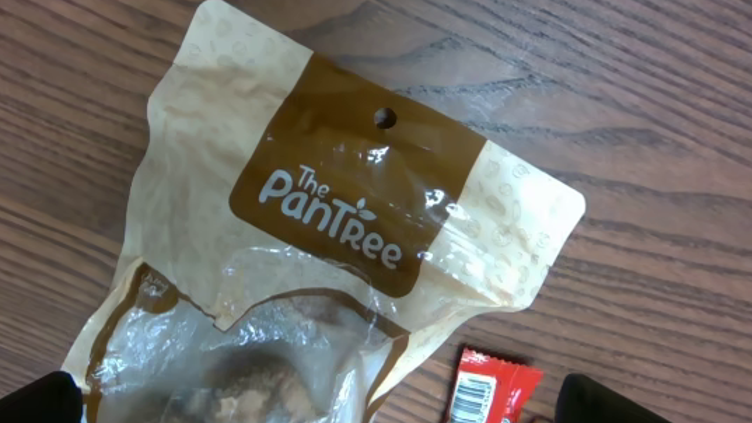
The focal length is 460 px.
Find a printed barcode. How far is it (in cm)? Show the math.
Position in the image: (474, 390)
Endpoints: (451, 403), (487, 412)
Size in the image = √((487 − 451)² + (412 − 403)²) = 37 px
Actual size ≈ 1.5 cm
Depth = focal length × actual size / size in the image = 460 × 1.5 / 37 = 18.6 cm
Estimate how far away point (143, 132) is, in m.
0.175
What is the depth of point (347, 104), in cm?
15.9
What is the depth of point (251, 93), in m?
0.159
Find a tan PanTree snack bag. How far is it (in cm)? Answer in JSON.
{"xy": [340, 227], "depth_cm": 15.4}
